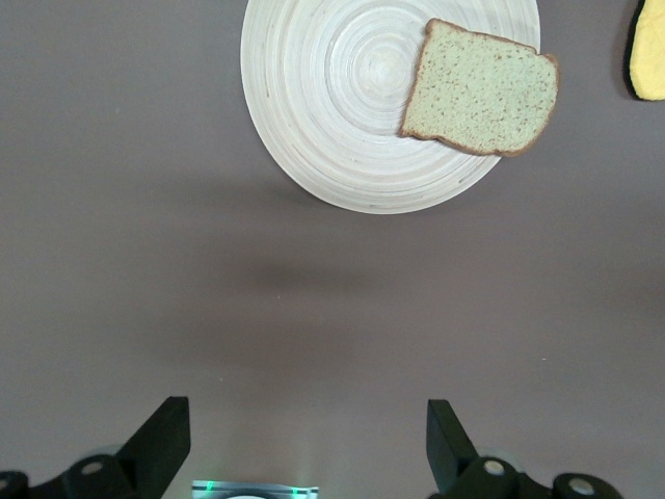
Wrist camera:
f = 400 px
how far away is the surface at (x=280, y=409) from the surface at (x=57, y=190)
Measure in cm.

Approx. 39.8 cm.

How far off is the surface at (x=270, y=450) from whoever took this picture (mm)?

Approx. 601 mm.

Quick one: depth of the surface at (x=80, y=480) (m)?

Approx. 0.098 m.

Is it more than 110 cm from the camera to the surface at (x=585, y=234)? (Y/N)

N.

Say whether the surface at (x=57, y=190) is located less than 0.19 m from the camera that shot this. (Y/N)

N.

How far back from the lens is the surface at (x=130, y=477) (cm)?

Approx. 11.0 cm.

